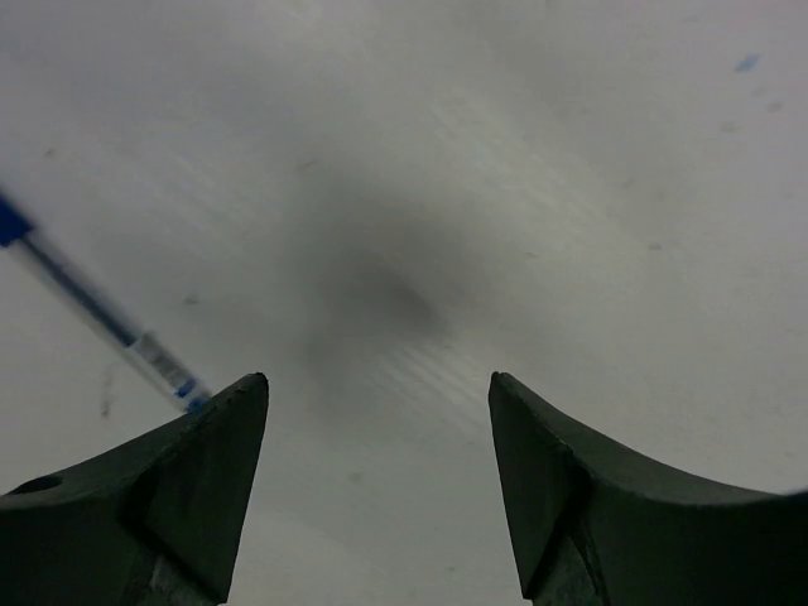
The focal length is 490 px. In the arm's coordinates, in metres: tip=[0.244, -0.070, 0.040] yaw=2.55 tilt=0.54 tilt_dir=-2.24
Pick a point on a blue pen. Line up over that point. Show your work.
Blue pen: pixel (20, 234)
Spot straight below the gripper: (383, 350)
Gap right in the picture ≈ -0.117 m
Gap up in the picture ≈ 0.041 m
Picture right, in the arm's axes = (cos(yaw), sin(yaw)) = (cos(2.55), sin(2.55)) = (-0.830, 0.558)
Picture up, in the arm's axes = (-sin(yaw), cos(yaw)) = (-0.558, -0.830)
Move = gap right × picture right + gap up × picture up = -0.117 × (-0.830, 0.558) + 0.041 × (-0.558, -0.830) = (0.074, -0.099) m
Target = tip + move = (0.244, -0.070) + (0.074, -0.099) = (0.318, -0.169) m
Distance to move = √(0.074² + (-0.099)²) = 0.124 m
Lined up before the move (within 0.02 m)? 0.124 ≥ 0.02, so no
